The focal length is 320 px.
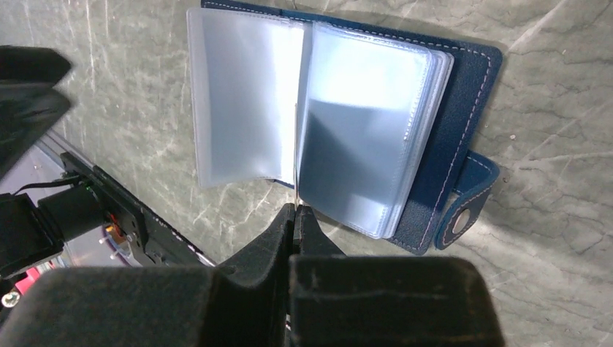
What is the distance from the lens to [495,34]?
11.3cm

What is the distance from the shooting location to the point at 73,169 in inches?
18.14

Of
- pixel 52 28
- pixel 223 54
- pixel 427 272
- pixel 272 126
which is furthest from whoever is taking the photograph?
pixel 52 28

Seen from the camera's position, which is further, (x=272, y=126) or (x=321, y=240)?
(x=272, y=126)

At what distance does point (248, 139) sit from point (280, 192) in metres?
0.051

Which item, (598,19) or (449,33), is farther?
(449,33)

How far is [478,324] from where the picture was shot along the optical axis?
0.096 feet

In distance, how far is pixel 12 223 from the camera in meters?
0.345

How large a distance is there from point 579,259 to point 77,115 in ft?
1.624

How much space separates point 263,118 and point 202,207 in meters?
0.148

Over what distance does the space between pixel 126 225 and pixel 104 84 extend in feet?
0.606

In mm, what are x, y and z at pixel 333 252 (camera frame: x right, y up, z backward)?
(7, -21, -86)

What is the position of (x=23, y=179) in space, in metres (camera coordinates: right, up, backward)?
(-0.541, -0.011, -0.608)

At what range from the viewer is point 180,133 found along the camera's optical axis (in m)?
0.267

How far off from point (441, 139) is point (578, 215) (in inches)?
2.29

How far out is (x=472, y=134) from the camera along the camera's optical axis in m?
0.128

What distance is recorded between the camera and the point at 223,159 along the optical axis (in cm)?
18.4

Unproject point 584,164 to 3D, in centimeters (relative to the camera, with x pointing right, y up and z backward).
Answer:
(10.1, 0.3, -11.2)

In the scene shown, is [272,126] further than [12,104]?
Yes

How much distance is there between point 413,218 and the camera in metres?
0.157

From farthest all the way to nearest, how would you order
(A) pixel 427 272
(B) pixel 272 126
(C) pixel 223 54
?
(B) pixel 272 126, (C) pixel 223 54, (A) pixel 427 272

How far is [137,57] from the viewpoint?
261 millimetres

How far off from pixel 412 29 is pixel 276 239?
101 mm
